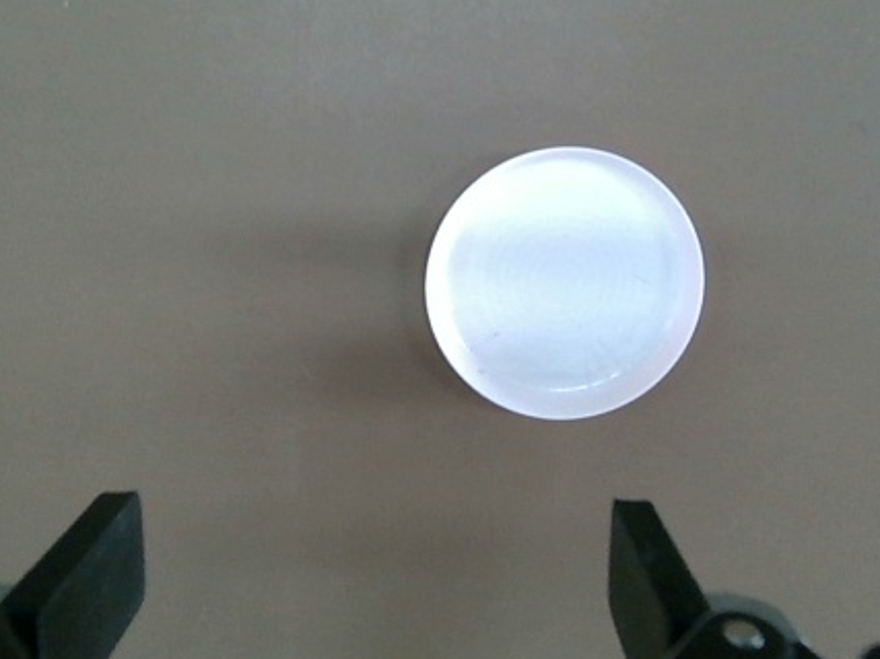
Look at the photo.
fingertip plane to the plate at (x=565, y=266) (cm): 38.1
gripper lateral delta to the plate (cm): right 10.3
